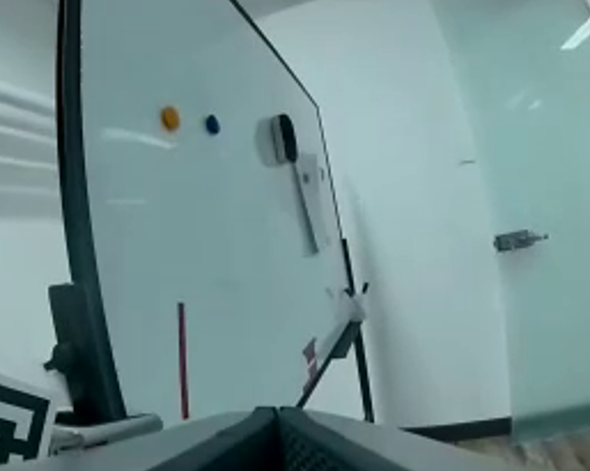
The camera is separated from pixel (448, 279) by 158 centimetres.
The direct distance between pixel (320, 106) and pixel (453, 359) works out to 145 centimetres.
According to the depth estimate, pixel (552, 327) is 143 centimetres from the camera.
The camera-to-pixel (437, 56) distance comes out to 157 centimetres.
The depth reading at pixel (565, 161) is 139 centimetres.
